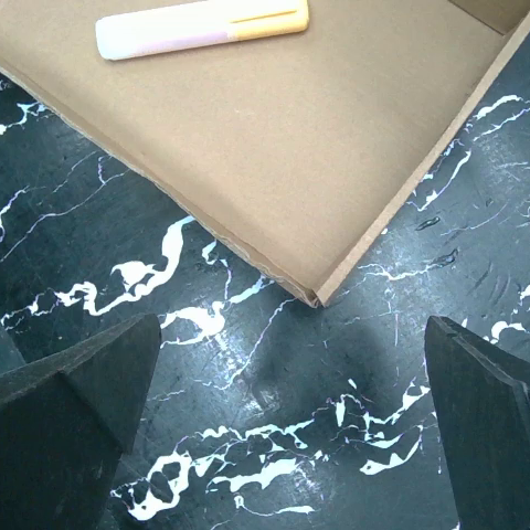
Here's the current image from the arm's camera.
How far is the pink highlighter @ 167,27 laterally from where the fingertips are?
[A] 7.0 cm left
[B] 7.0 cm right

A

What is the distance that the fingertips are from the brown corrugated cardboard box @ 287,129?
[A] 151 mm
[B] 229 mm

A

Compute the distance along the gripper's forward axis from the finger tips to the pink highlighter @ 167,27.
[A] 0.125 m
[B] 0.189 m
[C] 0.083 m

B

